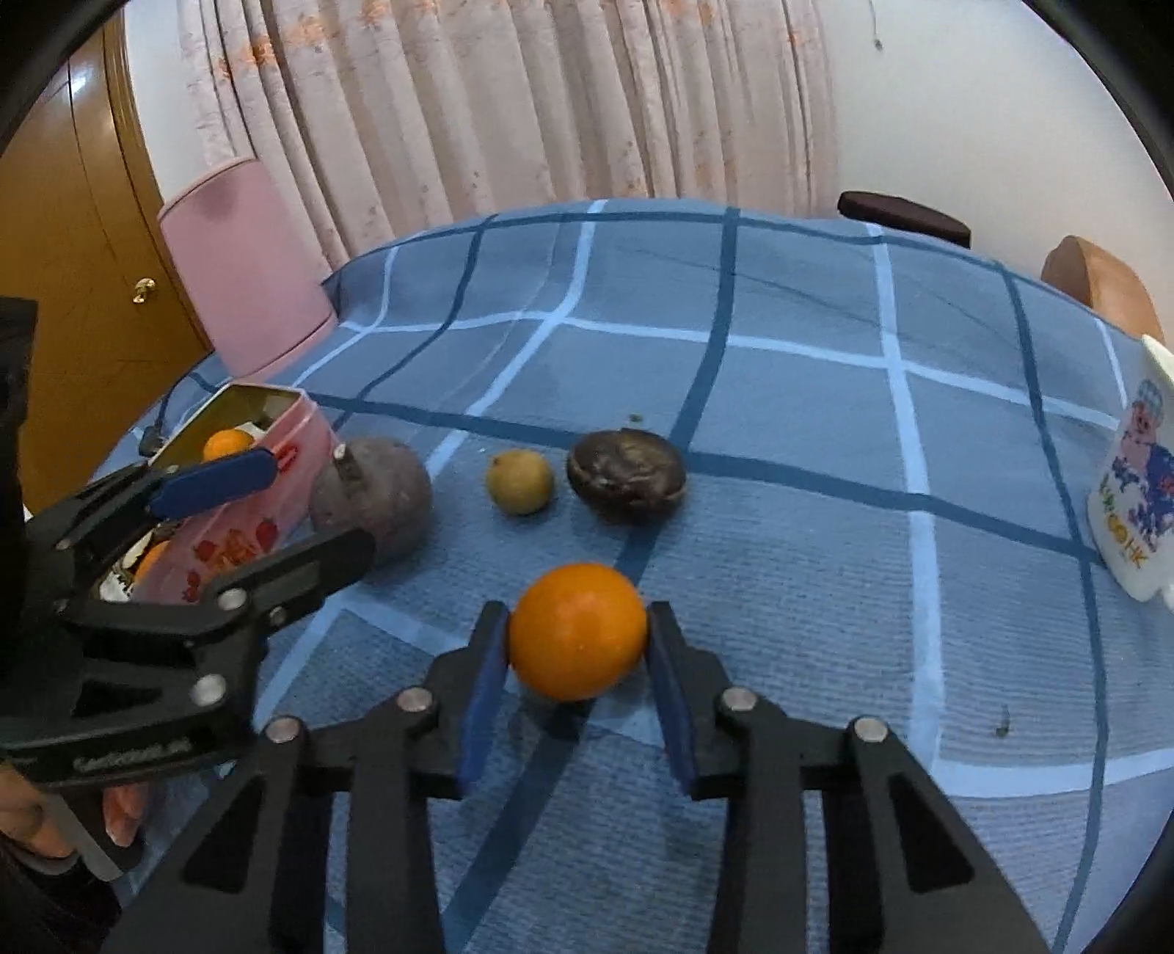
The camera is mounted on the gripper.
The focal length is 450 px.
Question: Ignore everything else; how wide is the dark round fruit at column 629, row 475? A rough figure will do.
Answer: About 0.04 meters, judging by the image.

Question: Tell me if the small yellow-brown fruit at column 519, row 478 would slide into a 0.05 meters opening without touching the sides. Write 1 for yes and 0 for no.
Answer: 1

